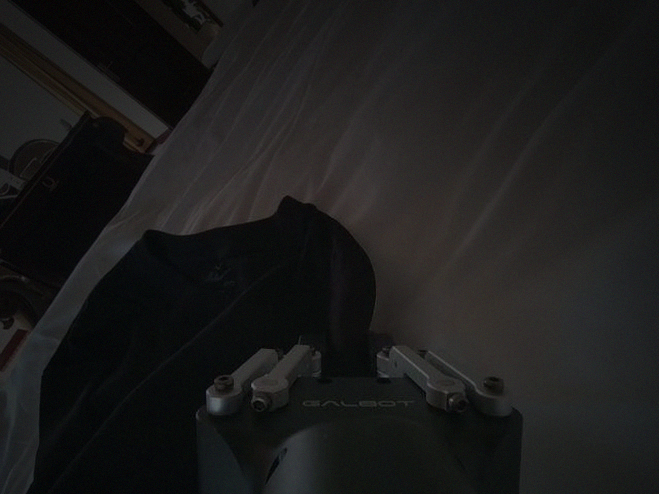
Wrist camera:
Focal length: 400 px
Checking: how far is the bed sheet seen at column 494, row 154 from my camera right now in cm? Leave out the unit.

21.0

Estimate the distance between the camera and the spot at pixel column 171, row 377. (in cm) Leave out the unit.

22.5

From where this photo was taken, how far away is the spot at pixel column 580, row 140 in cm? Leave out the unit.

18.0

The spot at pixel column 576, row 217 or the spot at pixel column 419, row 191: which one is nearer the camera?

spot at pixel column 576, row 217

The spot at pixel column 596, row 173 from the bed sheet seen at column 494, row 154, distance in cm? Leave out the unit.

5.3

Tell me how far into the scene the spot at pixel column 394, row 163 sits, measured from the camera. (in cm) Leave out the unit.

26.0

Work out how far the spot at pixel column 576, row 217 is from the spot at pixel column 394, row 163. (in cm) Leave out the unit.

12.0

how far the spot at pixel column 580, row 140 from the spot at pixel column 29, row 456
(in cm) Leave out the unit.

57.5

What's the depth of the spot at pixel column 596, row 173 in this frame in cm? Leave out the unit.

16.7

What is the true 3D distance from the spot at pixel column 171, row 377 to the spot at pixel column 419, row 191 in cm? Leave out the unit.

17.5

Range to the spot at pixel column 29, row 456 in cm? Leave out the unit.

43.5

